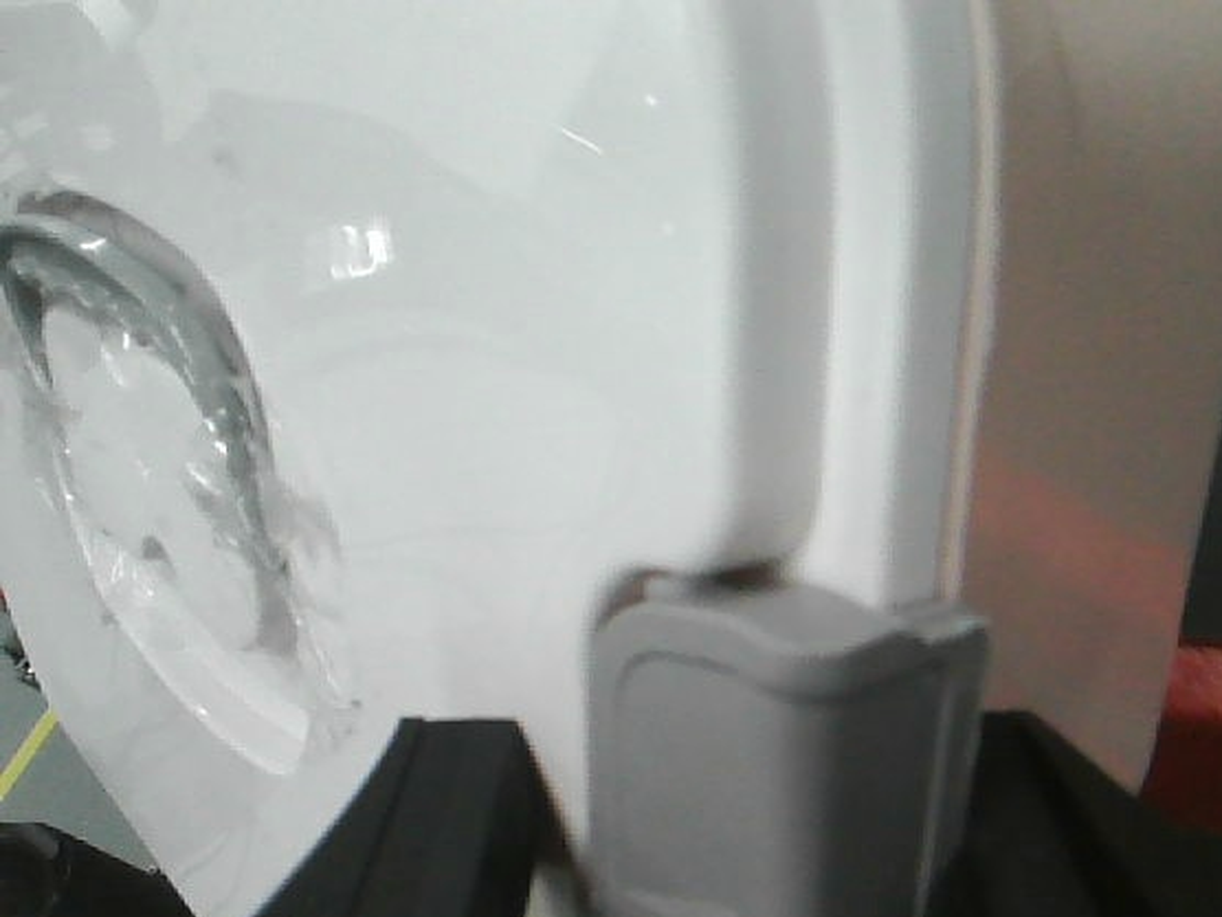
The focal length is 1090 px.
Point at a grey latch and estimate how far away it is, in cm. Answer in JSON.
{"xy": [770, 860], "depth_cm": 8.2}
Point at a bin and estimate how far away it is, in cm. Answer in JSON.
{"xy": [486, 289], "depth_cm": 9.4}
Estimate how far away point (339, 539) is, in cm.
12.8
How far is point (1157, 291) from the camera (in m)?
0.099
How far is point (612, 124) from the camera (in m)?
0.078
